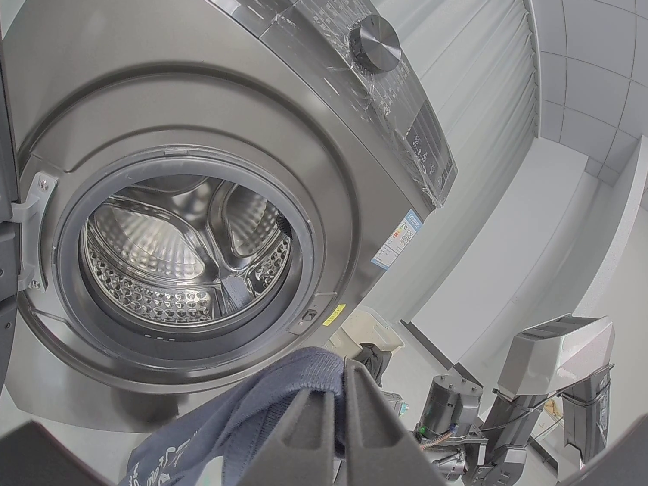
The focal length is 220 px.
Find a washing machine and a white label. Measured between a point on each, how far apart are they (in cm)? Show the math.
Washing machine: pixel (230, 152), depth ≈ 18.2 cm
White label: pixel (408, 228), depth ≈ 38.2 cm
Gap in the image plane ≈ 23.1 cm
Depth gap = 38.2 - 18.2 = 20.0 cm
Straight-line distance = sqrt(gap in the image plane^2 + depth gap^2) = sqrt(23.1^2 + 20.0^2) = 30.6 cm
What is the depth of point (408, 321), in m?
2.361
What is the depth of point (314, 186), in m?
0.251
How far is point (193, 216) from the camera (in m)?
0.450
